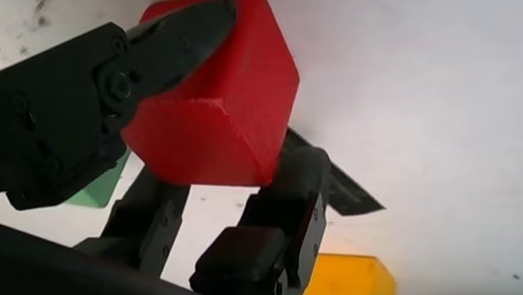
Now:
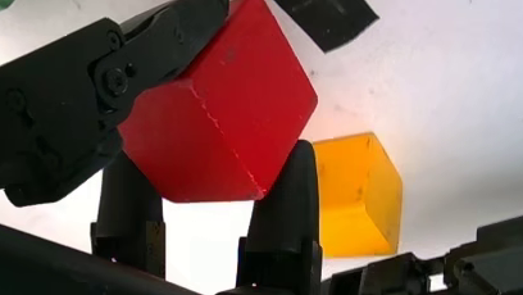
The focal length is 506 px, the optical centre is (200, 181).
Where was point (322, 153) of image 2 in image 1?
[333, 267]
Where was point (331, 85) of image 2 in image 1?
[345, 231]
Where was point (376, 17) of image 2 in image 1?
[383, 207]
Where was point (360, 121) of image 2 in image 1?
[366, 251]
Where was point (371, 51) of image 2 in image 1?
[377, 221]
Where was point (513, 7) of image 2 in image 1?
[483, 221]
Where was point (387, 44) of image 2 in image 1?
[390, 220]
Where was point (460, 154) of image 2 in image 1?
[443, 278]
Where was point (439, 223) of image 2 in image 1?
out of view
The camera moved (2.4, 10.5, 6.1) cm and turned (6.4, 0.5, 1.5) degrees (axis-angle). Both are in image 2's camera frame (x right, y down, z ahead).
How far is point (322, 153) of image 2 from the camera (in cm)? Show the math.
In image 1: (333, 267)
Lens distortion: small
With the camera's turn undone = (333, 267) rotated by (-6.4, -0.5, -1.5) degrees = (335, 323)
Parallax in y = 323 − 153 = 170 px
Pixels from centre = 323 − 181 = 142 px
Depth = (focal length × move down − pixels from centre × move ahead) ÷ parallax = (506 × 10.5 − 142 × 6.1) ÷ 170 = (5313 − 866.2) ÷ 170 = 4446.8 ÷ 170 = 26.2 cm
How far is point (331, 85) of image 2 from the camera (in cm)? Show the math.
In image 1: (345, 231)
Lens distortion: small
With the camera's turn undone = (345, 231) rotated by (-6.4, -0.5, -1.5) degrees = (345, 285)
Parallax in y = 285 − 85 = 200 px
Pixels from centre = 285 − 181 = 104 px
Depth = (focal length × move down − pixels from centre × move ahead) ÷ parallax = (506 × 10.5 − 104 × 6.1) ÷ 200 = (5313 − 634.4) ÷ 200 = 4678.6 ÷ 200 = 23.4 cm
